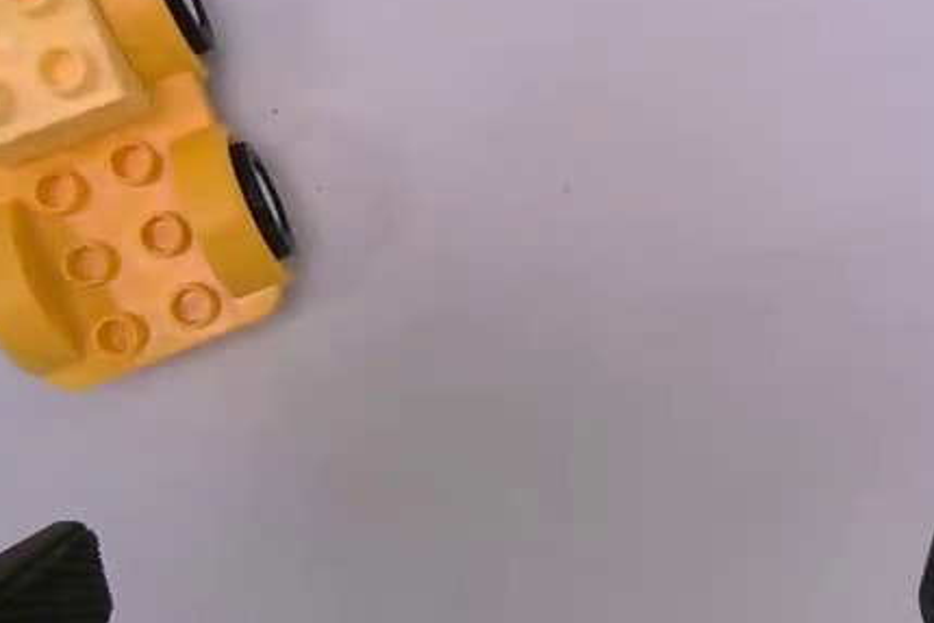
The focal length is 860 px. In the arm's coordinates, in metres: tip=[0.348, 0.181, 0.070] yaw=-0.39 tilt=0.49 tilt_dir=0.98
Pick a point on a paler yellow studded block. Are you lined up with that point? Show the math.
Paler yellow studded block: pixel (38, 37)
Going straight down, the gripper lands at: (464, 415)
Offset right in the picture ≈ -0.079 m
Offset up in the picture ≈ 0.076 m
Picture right, in the arm's axes = (cos(yaw), sin(yaw)) = (cos(-0.39), sin(-0.39)) = (0.925, -0.380)
Picture up, in the arm's axes = (-sin(yaw), cos(yaw)) = (0.380, 0.925)
Move = offset right × picture right + offset up × picture up = -0.079 × (0.925, -0.380) + 0.076 × (0.380, 0.925) = (-0.044, 0.100) m
New position = tip + move = (0.348, 0.181) + (-0.044, 0.100) = (0.304, 0.281) m
Length of the move = √((-0.044)² + 0.100²) = 0.109 m
Lined up (within 0.02 m)? 0.109 ≥ 0.02, so no
